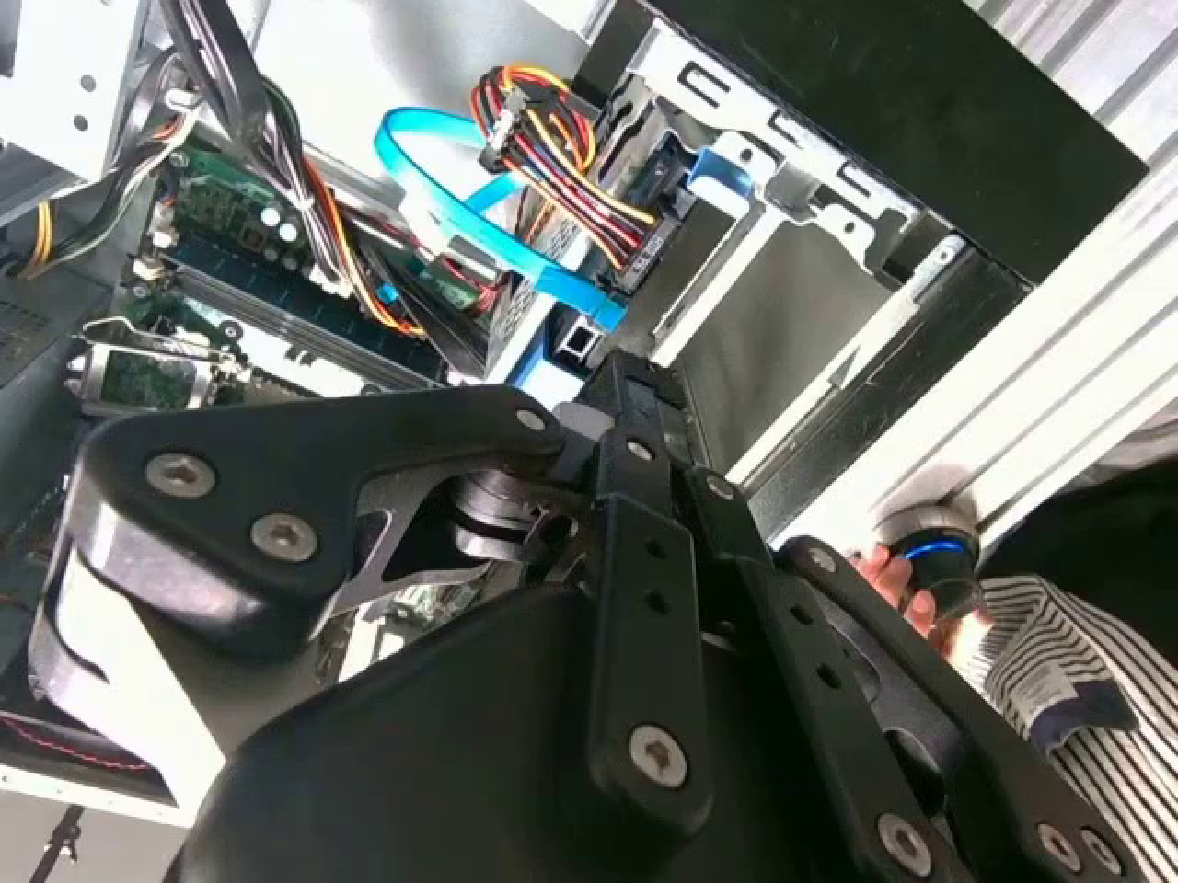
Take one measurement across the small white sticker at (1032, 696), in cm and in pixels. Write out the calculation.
Physical size ≈ 5.8 cm
Endpoints: (1014, 708), (1066, 676)
Apparent size = √((1066 - 1014)² + (708 - 676)²) = 61 px
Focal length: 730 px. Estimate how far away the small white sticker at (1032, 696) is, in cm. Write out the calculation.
Depth = focal length · physical size / apparent size = 730 · 5.8 / 61 = 69.4 cm
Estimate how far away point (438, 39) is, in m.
0.306
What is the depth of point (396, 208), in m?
0.350
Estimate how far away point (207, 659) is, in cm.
6.7
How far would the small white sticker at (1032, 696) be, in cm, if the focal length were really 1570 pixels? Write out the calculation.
Depth = focal length · physical size / apparent size = 1570 · 5.8 / 61 = 149.3 cm
